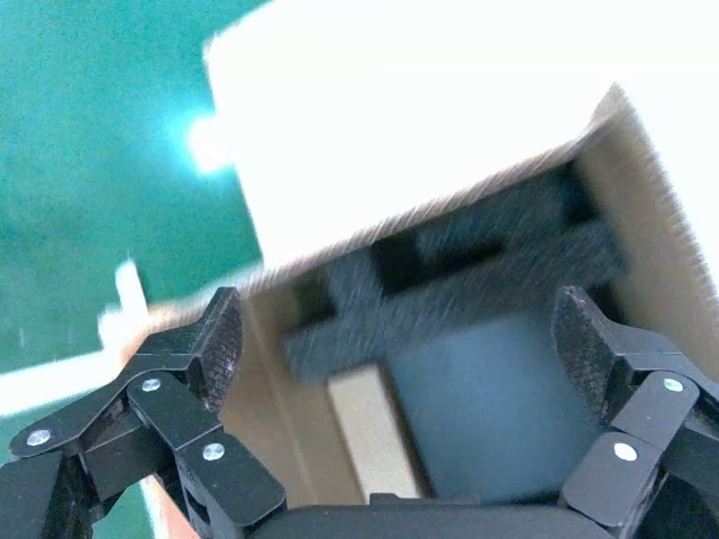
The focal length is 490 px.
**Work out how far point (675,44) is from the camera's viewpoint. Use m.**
Depth: 0.330 meters.

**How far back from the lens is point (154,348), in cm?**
Roughly 12.1 centimeters.

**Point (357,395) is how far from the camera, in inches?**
17.4 inches from the camera.

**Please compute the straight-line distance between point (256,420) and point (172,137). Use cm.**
Around 28.2 centimeters.

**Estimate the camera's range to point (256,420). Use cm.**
It's roughly 37.2 centimeters from the lens.

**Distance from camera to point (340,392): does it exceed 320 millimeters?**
Yes.

